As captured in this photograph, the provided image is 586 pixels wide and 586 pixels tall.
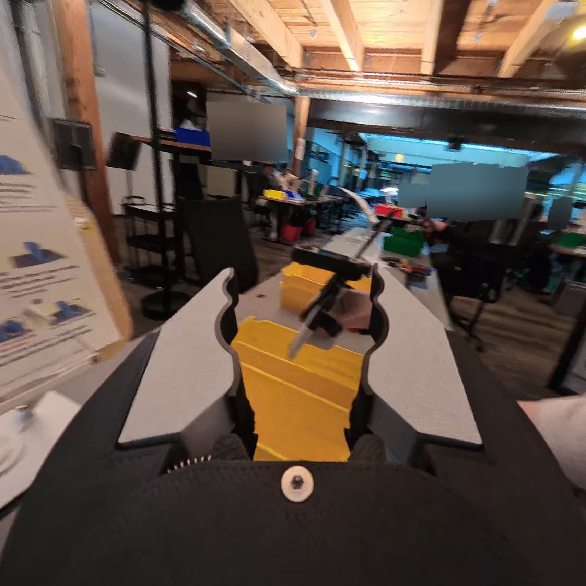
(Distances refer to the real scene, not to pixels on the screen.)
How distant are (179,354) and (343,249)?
1.74 m

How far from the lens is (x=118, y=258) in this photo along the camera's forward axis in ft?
9.70

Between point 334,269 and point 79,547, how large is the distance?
41.5 cm

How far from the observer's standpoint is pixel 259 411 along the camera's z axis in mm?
399

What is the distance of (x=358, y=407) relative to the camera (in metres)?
0.35

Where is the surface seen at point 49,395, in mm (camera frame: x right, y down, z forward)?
(-403, 169, 481)

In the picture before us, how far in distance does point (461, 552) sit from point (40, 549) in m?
0.07

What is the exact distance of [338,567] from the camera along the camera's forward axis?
0.134 ft

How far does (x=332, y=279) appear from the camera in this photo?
45.5cm

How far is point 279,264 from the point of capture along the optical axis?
3666 millimetres

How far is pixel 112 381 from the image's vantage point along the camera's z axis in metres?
0.08

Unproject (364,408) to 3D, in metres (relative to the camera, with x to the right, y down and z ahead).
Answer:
(0.020, 0.032, 0.075)

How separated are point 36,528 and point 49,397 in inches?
22.32

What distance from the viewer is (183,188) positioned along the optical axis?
288.1 cm
